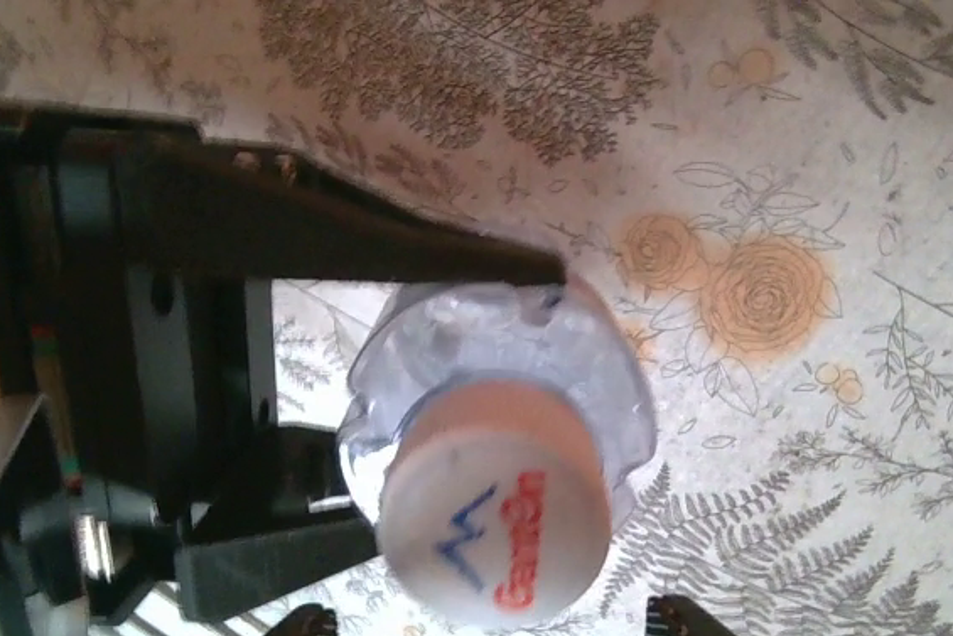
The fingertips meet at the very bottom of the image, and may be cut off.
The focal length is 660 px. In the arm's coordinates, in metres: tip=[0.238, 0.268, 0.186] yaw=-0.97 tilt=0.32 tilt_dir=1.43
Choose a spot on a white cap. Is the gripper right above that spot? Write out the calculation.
White cap: at (495, 508)
Where the gripper would land: (596, 382)
Offset right in the image ~ 0.003 m
Offset up in the image ~ 0.024 m (measured parallel to the ground, though from here the point appears below the landing spot)
Image right, in the arm's axes = (cos(yaw), sin(yaw)) = (cos(-0.97), sin(-0.97)) = (0.565, -0.825)
Image up, in the arm's axes = (-sin(yaw), cos(yaw)) = (0.825, 0.565)
Move = offset right * image right + offset up * image up = 0.003 * (0.565, -0.825) + 0.024 * (0.825, 0.565) = (0.021, 0.011) m
New position = tip + move = (0.238, 0.268) + (0.021, 0.011) = (0.259, 0.279) m
Distance to move = sqrt(0.021**2 + 0.011**2) = 0.024 m
Lined up (within 0.02 m)? 0.024 >= 0.02, so no
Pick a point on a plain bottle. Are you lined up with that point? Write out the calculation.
Plain bottle: at (604, 380)
Where the gripper would land: (596, 382)
Offset right in the image ~ 0.013 m
Offset up in the image ~ 0.033 m
Image right, in the arm's axes = (cos(yaw), sin(yaw)) = (cos(-0.97), sin(-0.97)) = (0.565, -0.825)
Image up, in the arm's axes = (-sin(yaw), cos(yaw)) = (0.825, 0.565)
Move = offset right * image right + offset up * image up = 0.013 * (0.565, -0.825) + 0.033 * (0.825, 0.565) = (0.035, 0.008) m
New position = tip + move = (0.238, 0.268) + (0.035, 0.008) = (0.273, 0.276) m
Distance to move = sqrt(0.035**2 + 0.008**2) = 0.036 m
Lined up (within 0.02 m)? 0.036 >= 0.02, so no
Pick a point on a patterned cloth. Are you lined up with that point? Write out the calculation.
Patterned cloth: at (815, 169)
Where the gripper would land: (596, 382)
Offset right in the image ~ 0.073 m
Offset up in the image ~ 0.078 m
Image right, in the arm's axes = (cos(yaw), sin(yaw)) = (cos(-0.97), sin(-0.97)) = (0.565, -0.825)
Image up, in the arm's axes = (-sin(yaw), cos(yaw)) = (0.825, 0.565)
Move = offset right * image right + offset up * image up = 0.073 * (0.565, -0.825) + 0.078 * (0.825, 0.565) = (0.106, -0.016) m
New position = tip + move = (0.238, 0.268) + (0.106, -0.016) = (0.344, 0.252) m
Distance to move = sqrt(0.106**2 + (-0.016)**2) = 0.107 m
Lined up (within 0.02 m)? 0.107 >= 0.02, so no
